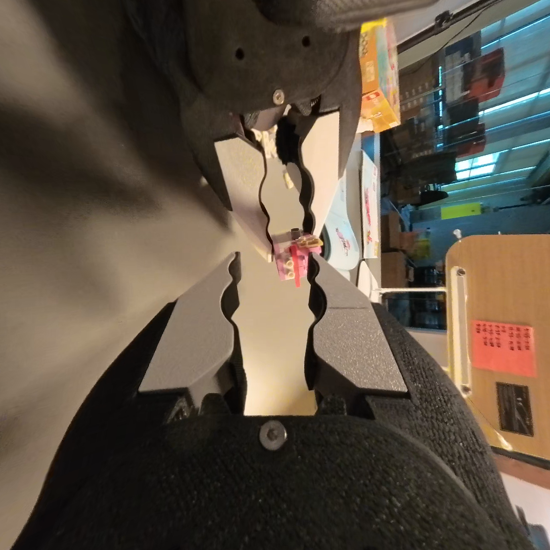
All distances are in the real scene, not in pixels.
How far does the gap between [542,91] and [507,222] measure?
2041mm

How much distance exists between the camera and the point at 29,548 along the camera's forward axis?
0.039 meters

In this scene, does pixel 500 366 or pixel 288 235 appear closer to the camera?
pixel 288 235

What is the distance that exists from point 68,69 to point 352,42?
13.9cm

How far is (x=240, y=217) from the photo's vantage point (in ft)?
0.500

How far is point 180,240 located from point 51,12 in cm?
12.0

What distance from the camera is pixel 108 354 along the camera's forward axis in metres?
0.125

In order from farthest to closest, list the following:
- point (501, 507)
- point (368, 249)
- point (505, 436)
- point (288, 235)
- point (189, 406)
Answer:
point (368, 249) → point (505, 436) → point (288, 235) → point (189, 406) → point (501, 507)

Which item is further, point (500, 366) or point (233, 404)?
point (500, 366)

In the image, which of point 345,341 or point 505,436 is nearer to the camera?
point 345,341

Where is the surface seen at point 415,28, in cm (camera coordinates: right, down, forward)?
(149.9, -262.2, 245.7)

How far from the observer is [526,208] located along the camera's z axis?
4.449 metres

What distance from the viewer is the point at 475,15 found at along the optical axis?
7.468ft

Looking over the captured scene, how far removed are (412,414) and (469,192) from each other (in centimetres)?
660.8

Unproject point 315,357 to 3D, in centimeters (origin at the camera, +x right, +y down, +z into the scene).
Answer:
(1.3, 2.6, 7.2)

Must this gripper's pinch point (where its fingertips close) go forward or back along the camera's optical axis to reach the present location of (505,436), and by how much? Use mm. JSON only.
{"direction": "forward", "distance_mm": 198}

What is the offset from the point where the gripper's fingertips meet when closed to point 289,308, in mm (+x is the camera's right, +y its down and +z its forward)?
(17, 52, 114)

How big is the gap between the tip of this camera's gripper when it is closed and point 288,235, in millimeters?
30

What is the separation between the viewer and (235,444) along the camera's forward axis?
0.159ft

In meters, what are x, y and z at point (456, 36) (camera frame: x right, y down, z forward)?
(1.944, -2.551, 2.468)

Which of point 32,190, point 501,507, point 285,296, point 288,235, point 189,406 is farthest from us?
point 285,296

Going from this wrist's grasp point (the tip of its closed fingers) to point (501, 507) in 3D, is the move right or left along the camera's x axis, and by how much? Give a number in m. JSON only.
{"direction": "right", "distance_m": 0.043}

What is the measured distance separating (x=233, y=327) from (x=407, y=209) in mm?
5559

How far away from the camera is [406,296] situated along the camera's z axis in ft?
13.545

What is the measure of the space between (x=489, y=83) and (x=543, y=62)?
1.192m

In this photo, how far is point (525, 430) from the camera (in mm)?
345

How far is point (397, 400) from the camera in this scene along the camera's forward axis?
6.1 centimetres
